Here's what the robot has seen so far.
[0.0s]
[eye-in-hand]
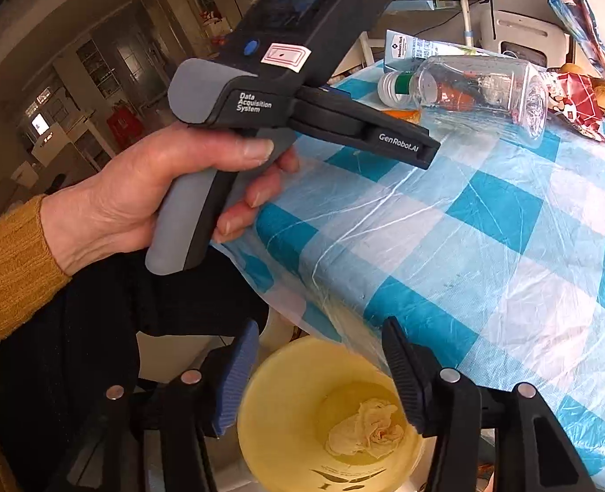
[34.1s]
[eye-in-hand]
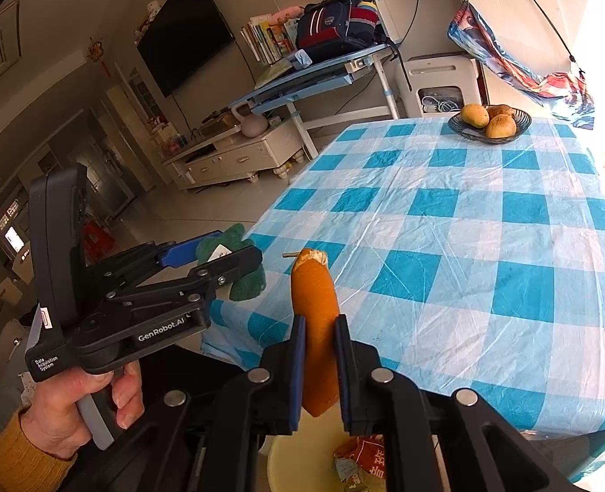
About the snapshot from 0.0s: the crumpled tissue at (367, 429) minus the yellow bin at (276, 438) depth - 8.1 cm
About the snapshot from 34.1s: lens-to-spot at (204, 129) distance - 187.4 cm
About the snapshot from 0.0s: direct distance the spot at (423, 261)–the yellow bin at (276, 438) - 33.3 cm
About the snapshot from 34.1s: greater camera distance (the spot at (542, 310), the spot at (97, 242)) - the spot at (97, 242)
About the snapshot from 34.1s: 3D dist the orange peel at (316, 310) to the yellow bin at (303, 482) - 40.1 cm
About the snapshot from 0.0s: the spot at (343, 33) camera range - 9.2 cm
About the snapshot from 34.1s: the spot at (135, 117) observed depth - 312.8 cm
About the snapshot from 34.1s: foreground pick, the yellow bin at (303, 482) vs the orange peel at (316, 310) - the orange peel
